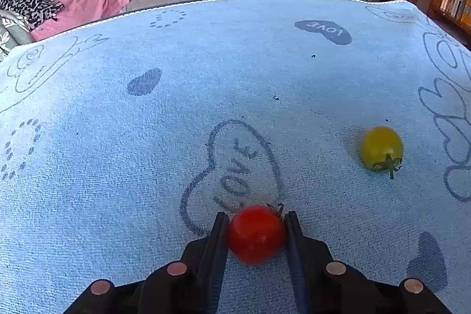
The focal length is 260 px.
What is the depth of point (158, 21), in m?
0.301
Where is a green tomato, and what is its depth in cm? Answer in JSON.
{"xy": [381, 149], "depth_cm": 13.9}
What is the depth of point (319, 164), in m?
0.156
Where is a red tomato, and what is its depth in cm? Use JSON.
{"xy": [257, 234], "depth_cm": 10.6}
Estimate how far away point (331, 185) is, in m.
0.147
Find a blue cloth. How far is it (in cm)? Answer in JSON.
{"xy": [91, 196], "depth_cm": 13.3}
